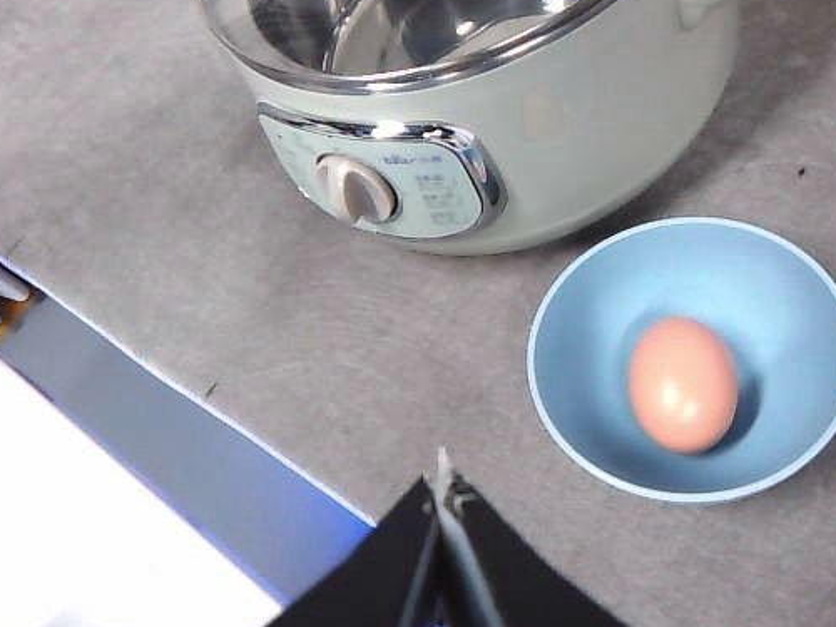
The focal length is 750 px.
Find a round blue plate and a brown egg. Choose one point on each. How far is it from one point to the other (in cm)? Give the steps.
Round blue plate: at (806, 291), depth ~ 29.5 cm
Brown egg: at (683, 385), depth ~ 30.2 cm
Offset in the image plane ~ 5.9 cm
Depth offset = 30.2 - 29.5 = 0.7 cm
Distance = sqrt(offset in the image plane**2 + depth offset**2) = sqrt(5.9**2 + 0.7**2) = 5.9 cm
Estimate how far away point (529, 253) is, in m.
0.399
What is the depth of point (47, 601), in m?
0.395
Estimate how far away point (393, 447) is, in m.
0.372
